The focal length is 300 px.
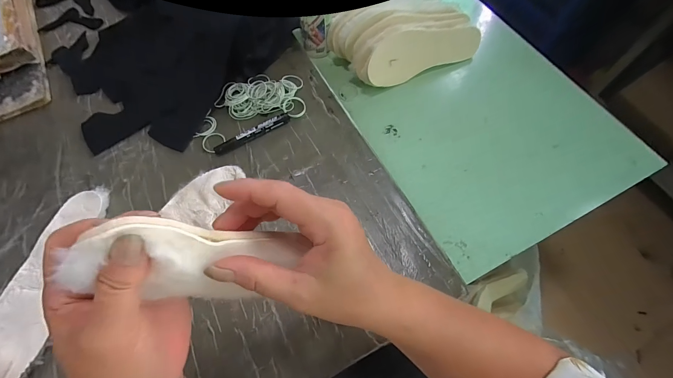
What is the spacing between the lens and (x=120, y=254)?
0.158m

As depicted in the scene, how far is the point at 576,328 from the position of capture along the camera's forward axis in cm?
118.6

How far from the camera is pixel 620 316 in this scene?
1121 millimetres

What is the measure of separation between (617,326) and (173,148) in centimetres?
159.2

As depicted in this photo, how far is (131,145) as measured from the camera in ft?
1.774

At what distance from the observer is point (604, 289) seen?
1.127 meters

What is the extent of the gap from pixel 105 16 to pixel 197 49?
0.294 meters

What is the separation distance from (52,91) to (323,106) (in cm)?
55.1

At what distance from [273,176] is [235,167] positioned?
0.212ft

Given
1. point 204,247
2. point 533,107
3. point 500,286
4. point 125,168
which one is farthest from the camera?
point 500,286

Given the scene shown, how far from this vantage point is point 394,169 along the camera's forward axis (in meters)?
0.557

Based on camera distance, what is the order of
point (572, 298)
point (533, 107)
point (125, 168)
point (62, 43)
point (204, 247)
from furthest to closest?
point (572, 298)
point (62, 43)
point (533, 107)
point (125, 168)
point (204, 247)

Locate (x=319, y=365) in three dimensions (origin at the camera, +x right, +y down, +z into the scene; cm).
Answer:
(-2.2, 22.7, 38.5)

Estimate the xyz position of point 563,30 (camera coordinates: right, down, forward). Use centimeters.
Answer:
(91.0, -63.6, 119.6)

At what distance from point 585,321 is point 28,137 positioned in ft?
5.827

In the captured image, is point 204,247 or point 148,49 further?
point 148,49

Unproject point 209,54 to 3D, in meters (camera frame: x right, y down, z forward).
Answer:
(-0.254, -0.269, 0.598)

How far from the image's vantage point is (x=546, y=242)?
1198 millimetres

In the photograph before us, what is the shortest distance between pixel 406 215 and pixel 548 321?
123.3 cm

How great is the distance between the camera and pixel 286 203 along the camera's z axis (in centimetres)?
18.1

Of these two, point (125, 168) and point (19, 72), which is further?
point (19, 72)

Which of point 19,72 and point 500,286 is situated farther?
point 500,286

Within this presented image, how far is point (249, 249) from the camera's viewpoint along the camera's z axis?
0.670 ft
